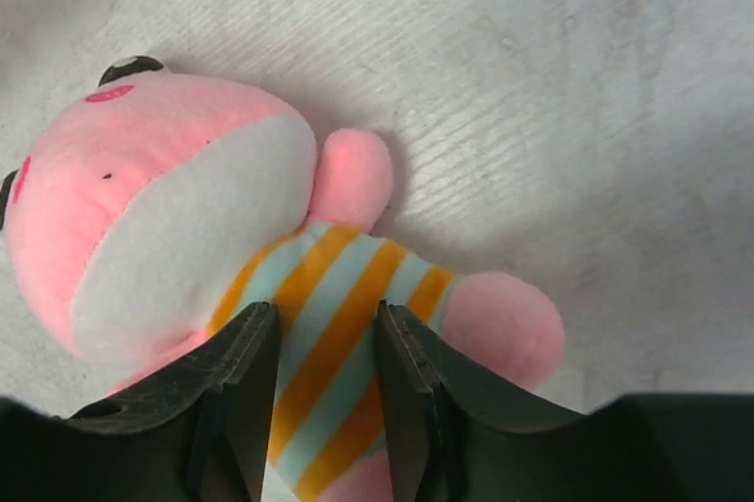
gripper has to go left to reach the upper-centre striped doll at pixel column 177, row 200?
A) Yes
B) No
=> A
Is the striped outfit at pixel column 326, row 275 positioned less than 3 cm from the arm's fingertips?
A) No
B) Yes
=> B
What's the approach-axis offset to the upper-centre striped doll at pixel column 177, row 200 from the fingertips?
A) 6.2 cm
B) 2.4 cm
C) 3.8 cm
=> B
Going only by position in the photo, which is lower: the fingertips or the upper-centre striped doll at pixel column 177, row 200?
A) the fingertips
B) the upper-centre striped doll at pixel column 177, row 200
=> A
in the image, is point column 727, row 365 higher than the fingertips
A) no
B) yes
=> A
